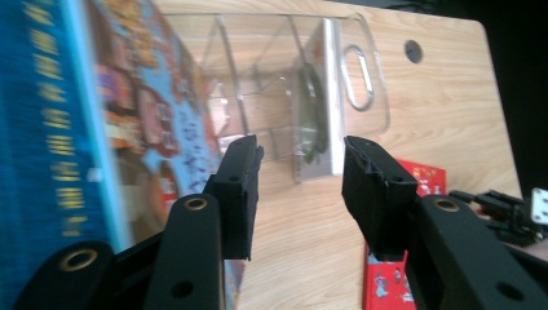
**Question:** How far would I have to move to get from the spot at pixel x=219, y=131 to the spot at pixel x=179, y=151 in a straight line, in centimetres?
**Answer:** about 18.5 centimetres

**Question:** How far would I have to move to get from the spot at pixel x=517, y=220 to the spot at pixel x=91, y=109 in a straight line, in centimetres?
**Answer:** about 57.4 centimetres

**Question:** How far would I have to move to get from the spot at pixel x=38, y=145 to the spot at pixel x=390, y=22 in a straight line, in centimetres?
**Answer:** about 60.3 centimetres

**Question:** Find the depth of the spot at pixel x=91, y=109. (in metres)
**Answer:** about 0.111 metres

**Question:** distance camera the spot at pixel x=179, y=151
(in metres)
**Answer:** about 0.201 metres

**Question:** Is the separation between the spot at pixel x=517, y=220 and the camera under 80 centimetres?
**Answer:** yes

